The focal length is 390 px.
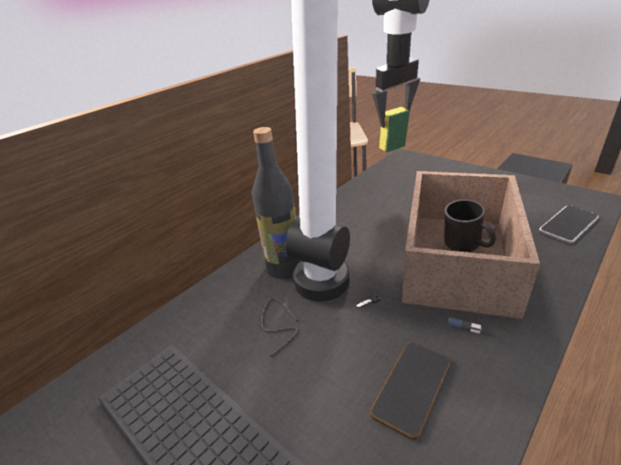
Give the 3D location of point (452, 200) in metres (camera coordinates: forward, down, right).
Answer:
(0.885, -0.073, 0.322)

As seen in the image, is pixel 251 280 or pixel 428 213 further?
pixel 428 213

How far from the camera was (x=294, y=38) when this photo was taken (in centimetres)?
55.0

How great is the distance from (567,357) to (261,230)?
5.195 feet

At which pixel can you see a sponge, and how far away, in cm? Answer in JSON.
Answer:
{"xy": [394, 130], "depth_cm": 92.3}

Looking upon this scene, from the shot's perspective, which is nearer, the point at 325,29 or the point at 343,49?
the point at 325,29

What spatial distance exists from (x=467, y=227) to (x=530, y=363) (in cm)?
26.1

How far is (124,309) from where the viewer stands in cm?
93.1

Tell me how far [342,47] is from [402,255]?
75.6cm

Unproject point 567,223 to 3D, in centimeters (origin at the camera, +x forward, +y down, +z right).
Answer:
(85.6, -1.9, 56.3)

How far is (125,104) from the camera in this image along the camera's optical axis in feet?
2.572

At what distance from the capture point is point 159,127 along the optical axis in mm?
853

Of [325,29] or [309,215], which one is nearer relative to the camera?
[325,29]

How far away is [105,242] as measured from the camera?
84.2cm

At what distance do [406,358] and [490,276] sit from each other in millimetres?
191

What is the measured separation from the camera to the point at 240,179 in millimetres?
1081

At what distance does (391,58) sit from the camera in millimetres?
819

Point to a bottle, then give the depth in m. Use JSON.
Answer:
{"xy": [272, 207], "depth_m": 0.703}

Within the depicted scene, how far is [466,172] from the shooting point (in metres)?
1.111

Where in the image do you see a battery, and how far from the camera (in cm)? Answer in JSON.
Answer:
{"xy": [464, 325], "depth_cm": 64.4}
